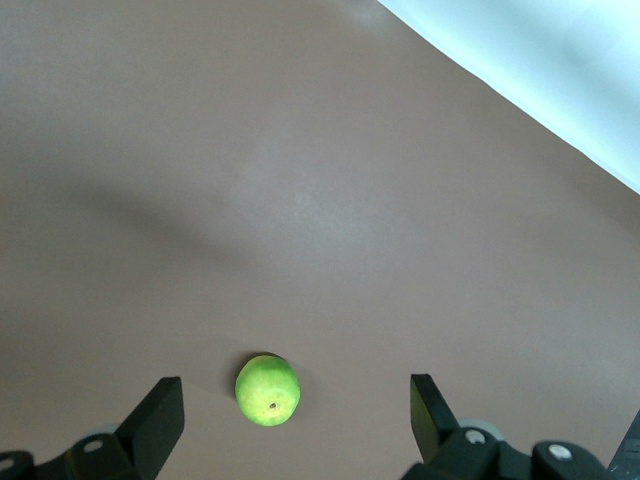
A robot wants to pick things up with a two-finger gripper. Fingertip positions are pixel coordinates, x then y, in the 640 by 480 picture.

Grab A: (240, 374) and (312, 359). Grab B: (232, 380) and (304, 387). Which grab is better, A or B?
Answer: B

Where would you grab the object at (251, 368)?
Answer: [[230, 395], [304, 382]]

